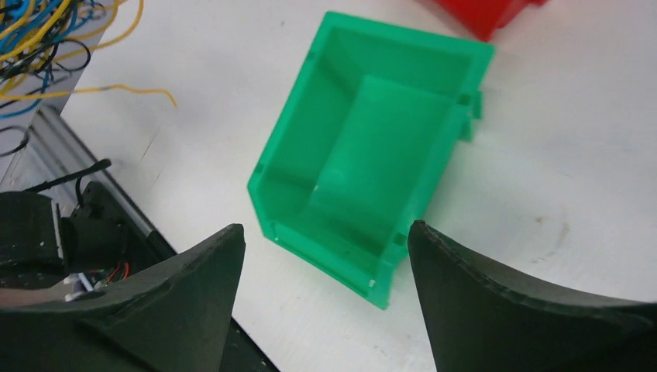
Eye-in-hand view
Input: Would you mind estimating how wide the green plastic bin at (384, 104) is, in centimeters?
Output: I'd put it at 11.9 centimeters.
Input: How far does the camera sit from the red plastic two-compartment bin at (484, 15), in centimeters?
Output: 23.3 centimeters from the camera.
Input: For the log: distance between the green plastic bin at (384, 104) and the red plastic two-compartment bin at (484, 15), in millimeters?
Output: About 98 millimeters, straight-line.
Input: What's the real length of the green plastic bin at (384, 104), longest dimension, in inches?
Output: I'd say 7.1 inches.
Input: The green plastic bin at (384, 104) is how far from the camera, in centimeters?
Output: 29.3 centimeters from the camera.
